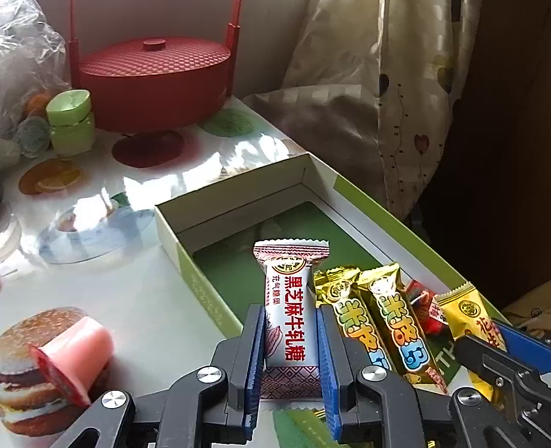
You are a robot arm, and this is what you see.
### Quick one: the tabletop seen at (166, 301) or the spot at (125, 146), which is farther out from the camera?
the spot at (125, 146)

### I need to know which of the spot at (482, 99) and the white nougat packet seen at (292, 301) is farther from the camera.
the spot at (482, 99)

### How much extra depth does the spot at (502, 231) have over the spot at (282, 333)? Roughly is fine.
615 mm

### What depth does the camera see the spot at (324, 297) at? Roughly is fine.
195 mm

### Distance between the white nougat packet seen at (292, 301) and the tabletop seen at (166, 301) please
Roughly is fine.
113 mm

